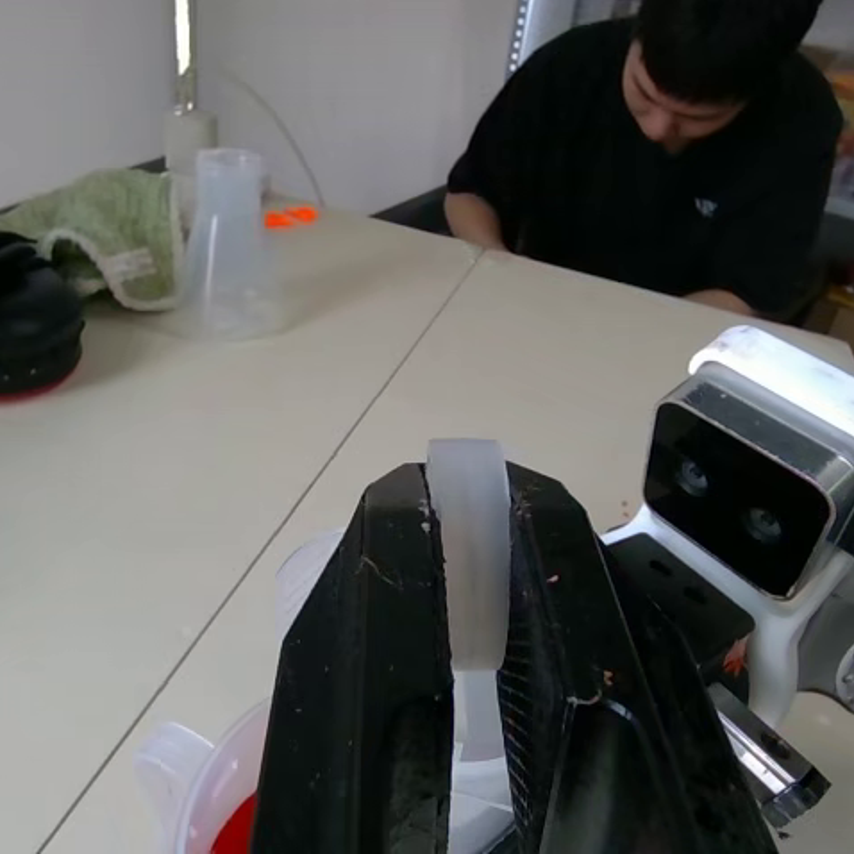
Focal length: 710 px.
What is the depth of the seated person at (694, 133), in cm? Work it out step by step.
Real span ≈ 44.2 cm
Edges: (504, 85), (831, 168)
Span in the image = √((831 - 504)² + (168 - 85)²) = 337 px
Depth = focal length × real span / span in the image = 710 × 44.2 / 337 = 93.1 cm
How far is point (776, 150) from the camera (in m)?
0.875
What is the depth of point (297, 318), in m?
0.589
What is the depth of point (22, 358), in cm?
42.8
